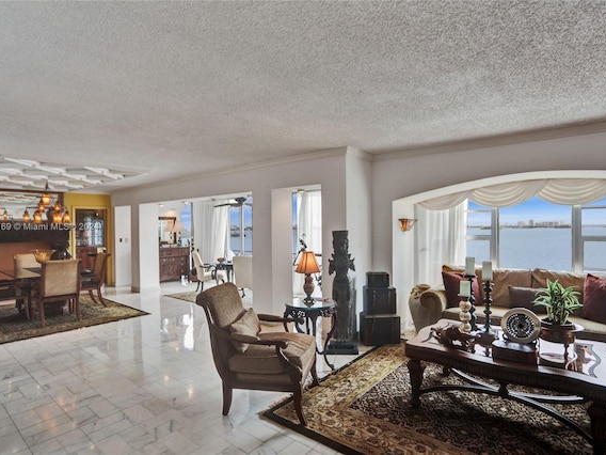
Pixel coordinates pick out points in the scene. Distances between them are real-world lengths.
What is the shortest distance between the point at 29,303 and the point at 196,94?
5.16 m

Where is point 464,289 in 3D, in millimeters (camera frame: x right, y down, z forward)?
(1346, 520, 2961)

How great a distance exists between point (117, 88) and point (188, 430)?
2448mm

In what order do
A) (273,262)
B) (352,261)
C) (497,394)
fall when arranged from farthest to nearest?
1. (273,262)
2. (352,261)
3. (497,394)

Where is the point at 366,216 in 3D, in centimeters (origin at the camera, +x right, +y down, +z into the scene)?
(86, -15, 484)

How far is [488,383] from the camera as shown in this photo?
3.23 meters

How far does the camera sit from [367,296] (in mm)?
4404

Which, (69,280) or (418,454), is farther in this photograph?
(69,280)

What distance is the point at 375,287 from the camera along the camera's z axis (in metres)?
4.38

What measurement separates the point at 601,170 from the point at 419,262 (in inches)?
97.5

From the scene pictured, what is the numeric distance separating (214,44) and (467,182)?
11.0ft

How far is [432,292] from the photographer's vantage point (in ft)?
14.1

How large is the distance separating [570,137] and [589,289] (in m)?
1.60

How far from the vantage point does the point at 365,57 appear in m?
2.07

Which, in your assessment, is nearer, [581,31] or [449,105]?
[581,31]

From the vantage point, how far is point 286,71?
88.7 inches

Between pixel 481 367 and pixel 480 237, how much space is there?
9.99 feet

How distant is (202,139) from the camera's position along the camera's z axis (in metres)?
3.95

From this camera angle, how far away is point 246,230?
9325 mm

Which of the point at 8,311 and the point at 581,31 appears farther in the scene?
the point at 8,311

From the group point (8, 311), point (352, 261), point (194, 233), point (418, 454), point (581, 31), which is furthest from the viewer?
point (194, 233)

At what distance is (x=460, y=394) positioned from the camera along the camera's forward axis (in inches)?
118

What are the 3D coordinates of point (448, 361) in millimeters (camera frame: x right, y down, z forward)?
(1096, 1007, 2674)
